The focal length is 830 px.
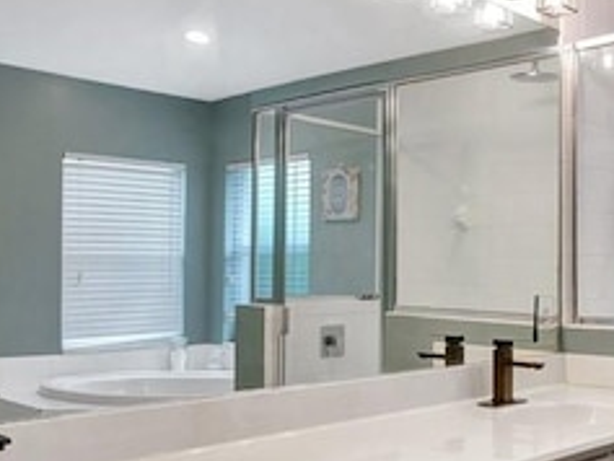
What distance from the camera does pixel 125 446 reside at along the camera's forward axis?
63.5 inches

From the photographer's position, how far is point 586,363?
2619 millimetres

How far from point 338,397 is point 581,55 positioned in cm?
146

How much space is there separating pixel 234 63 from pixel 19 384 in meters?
0.81

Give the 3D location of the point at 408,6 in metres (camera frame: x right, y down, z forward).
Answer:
(0.28, -0.60, 2.28)

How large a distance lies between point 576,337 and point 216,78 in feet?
4.96

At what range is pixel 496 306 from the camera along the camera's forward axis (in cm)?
255

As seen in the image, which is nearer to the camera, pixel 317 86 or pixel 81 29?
pixel 81 29

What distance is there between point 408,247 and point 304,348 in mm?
490

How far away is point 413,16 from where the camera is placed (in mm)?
2293

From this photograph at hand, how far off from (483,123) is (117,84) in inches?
48.5

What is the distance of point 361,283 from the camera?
217cm

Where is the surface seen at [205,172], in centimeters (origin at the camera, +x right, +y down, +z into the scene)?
(-21, -12, 181)

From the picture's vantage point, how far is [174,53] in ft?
5.88

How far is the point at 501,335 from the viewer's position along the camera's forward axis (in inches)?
99.7

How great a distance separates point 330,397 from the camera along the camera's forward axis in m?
2.03

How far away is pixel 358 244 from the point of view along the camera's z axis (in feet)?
7.11

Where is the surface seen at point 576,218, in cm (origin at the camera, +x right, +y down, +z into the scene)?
(91, -4, 272)

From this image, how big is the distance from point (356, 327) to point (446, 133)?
665mm
